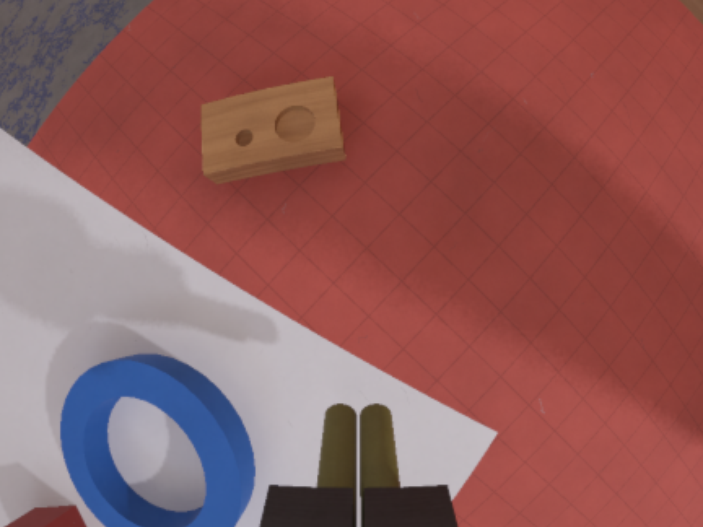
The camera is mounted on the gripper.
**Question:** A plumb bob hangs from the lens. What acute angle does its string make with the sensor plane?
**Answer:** 85°.

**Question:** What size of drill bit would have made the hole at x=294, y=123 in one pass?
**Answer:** 1.9 centimeters.

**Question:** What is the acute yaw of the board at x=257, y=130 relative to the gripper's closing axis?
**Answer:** 8°.

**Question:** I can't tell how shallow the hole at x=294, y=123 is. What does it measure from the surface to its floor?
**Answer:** 0.5 centimeters.

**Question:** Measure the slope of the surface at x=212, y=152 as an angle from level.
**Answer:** 0°.

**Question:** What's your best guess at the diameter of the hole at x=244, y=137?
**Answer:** 0.9 centimeters.

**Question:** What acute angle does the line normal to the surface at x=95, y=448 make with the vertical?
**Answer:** 90°.

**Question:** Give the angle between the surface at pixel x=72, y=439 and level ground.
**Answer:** 0°.

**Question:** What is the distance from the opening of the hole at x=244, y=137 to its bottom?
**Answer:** 0.5 centimeters.

